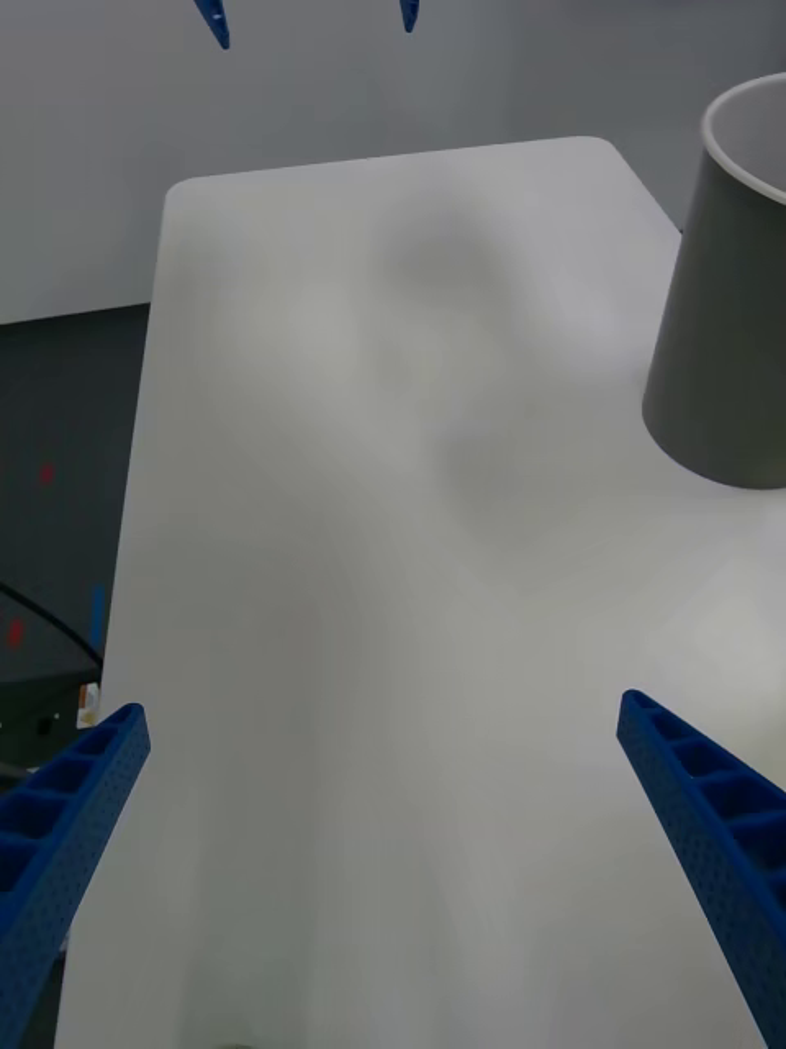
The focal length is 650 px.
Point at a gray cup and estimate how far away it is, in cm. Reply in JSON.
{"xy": [716, 384], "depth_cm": 45.6}
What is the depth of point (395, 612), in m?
0.462
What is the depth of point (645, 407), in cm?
55.7
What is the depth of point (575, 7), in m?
1.492
